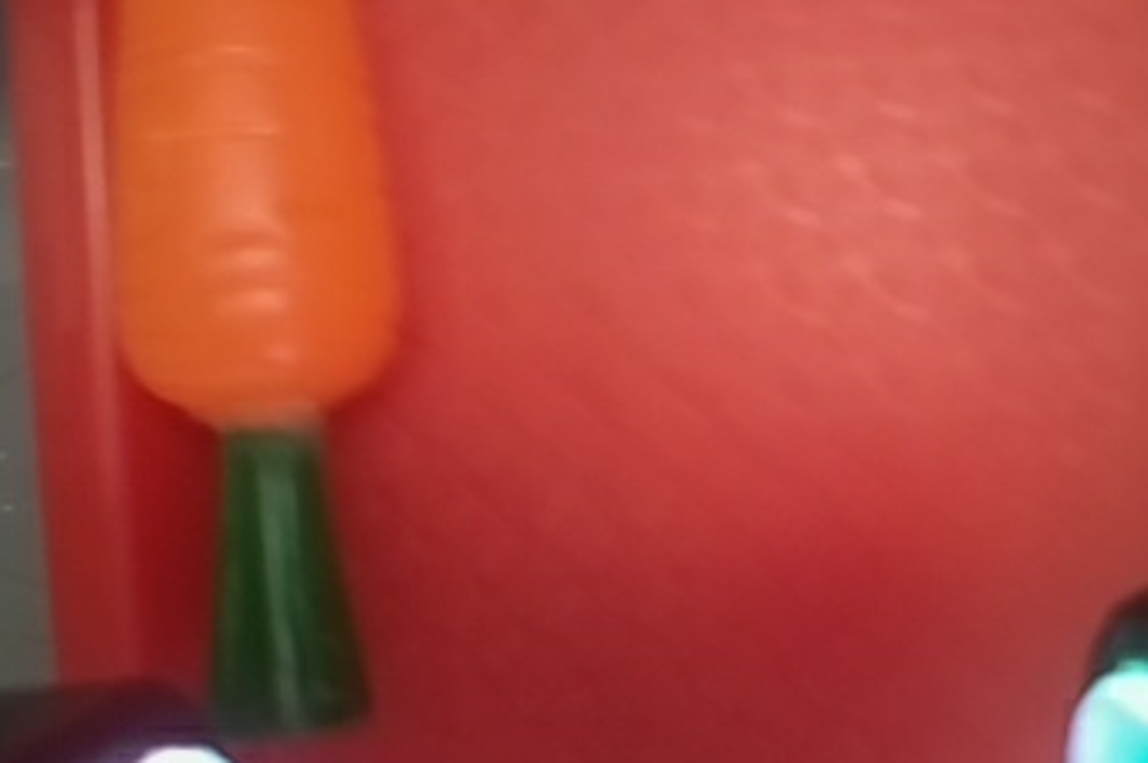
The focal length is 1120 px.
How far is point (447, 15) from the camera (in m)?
0.131
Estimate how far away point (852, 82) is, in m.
0.132
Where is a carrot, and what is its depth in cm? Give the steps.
Position in the image: (251, 116)
Edge pixels: (112, 165), (378, 146)
Span in pixels = √((378 − 112)² + (165 − 146)²) = 267 px
Actual span ≈ 2.7 cm
Distance from the camera = focal length × actual span ÷ span in pixels = 1120 × 2.7 ÷ 267 = 11.3 cm
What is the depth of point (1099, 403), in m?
0.132
